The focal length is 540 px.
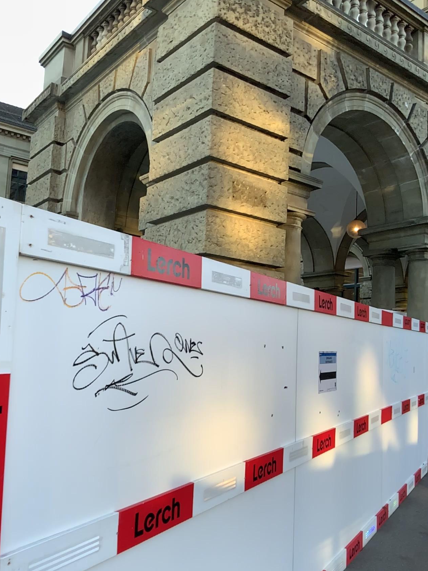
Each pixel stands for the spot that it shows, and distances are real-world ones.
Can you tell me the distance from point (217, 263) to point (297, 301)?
99cm

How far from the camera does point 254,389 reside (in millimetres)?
2940

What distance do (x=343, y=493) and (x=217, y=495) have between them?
2138mm

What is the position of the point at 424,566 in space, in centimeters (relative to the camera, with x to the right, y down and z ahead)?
(166, 222, 422)

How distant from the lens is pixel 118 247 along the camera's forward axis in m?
1.93

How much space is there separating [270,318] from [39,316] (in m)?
1.69

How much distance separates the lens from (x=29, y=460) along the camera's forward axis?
1.60 m

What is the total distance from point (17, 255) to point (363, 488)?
165 inches

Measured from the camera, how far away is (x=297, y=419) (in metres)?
3.46

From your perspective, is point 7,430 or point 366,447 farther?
point 366,447

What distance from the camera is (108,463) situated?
1.90m

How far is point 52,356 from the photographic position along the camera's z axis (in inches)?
66.8

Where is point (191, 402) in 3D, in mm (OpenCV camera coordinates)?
(-99, 522, 2405)

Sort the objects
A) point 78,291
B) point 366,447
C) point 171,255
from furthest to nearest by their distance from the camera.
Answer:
point 366,447 → point 171,255 → point 78,291

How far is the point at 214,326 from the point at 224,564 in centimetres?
117

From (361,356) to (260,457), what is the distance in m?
1.93

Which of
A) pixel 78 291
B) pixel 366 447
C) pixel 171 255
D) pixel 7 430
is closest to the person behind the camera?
pixel 7 430

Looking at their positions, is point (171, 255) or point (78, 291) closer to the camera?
point (78, 291)

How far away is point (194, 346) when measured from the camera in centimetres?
243

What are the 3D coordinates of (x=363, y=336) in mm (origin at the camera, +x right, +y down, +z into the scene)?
(1283, 436, 4604)

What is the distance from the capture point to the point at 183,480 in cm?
233

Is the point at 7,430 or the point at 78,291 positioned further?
the point at 78,291

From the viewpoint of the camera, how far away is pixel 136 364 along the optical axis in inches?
80.7
